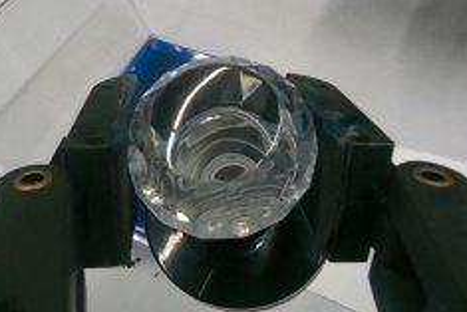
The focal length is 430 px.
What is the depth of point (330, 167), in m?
0.086
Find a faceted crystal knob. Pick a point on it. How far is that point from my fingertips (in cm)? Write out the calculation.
Where the fingertips would meet: at (208, 120), depth ≈ 10.8 cm
Faceted crystal knob: at (221, 148), depth ≈ 9.4 cm
Forward = object depth - fingertip depth = 9.4 - 10.8 = -1.4 cm
Right of the fingertips ≈ 0.2 cm
Down from the fingertips ≈ 0.6 cm
Straight-line distance = sqrt(forward^2 + right^2 + down^2) = sqrt((-1.4)^2 + 0.2^2 + 0.6^2) = 1.5 cm
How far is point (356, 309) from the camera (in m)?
0.212
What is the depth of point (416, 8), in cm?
32.6
